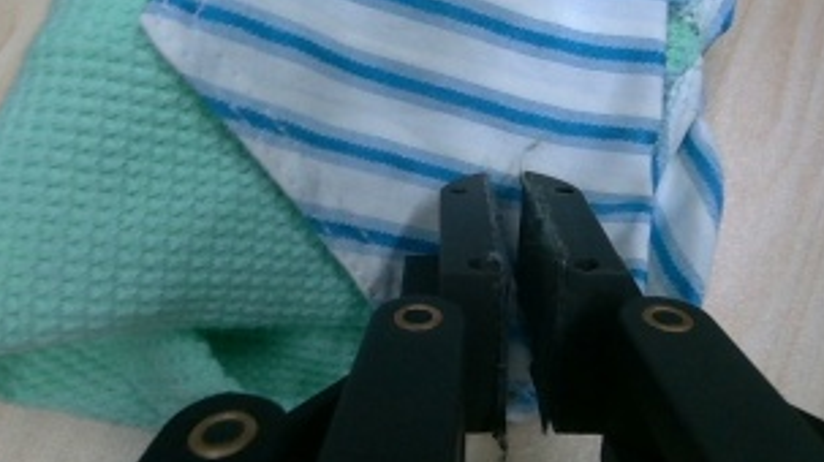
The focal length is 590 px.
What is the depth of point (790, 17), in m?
0.138
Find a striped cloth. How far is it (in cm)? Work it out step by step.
Location: (428, 17)
Edge pixels: (189, 81), (700, 81)
Size in pixels = 700 - 189 = 511 px
Actual size ~ 8.4 cm
Depth = focal length * actual size / size in pixels = 590 * 8.4 / 511 = 9.7 cm
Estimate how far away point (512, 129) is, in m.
0.099
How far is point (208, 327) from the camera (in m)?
0.088
